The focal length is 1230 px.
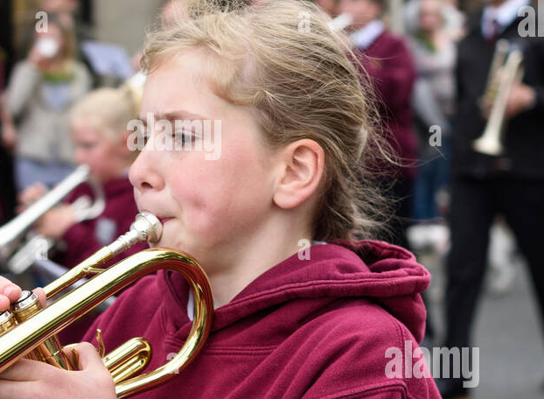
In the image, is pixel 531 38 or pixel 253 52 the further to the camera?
pixel 531 38

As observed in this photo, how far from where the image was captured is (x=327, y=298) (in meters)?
1.81

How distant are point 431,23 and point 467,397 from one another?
16.5 ft

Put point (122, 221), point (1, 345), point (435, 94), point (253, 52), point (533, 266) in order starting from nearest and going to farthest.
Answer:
point (1, 345) → point (253, 52) → point (122, 221) → point (533, 266) → point (435, 94)

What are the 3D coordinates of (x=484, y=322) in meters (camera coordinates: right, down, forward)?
(1.37, 0.80, 8.12)

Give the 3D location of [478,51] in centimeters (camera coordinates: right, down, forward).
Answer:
(108, -78, 651)

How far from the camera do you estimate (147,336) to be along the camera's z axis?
2.03m

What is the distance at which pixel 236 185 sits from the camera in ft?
6.04

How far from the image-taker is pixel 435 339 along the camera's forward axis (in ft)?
23.6

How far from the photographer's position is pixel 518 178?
6.32 m

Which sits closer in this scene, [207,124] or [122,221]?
[207,124]

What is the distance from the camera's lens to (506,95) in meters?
6.29

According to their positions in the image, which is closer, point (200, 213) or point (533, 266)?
point (200, 213)

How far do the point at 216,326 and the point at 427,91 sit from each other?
26.9 feet

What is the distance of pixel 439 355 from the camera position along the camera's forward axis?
653 cm

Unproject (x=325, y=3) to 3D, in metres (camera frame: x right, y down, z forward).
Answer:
(0.40, -1.45, 9.11)

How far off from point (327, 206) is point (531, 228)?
4.48 m

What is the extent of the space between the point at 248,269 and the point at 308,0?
0.53 m

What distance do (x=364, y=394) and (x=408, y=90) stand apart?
554 cm

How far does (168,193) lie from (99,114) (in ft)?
9.84

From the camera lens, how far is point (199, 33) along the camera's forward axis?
1.92m

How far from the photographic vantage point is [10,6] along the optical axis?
10.4m

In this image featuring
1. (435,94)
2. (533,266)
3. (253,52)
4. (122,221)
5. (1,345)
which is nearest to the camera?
(1,345)
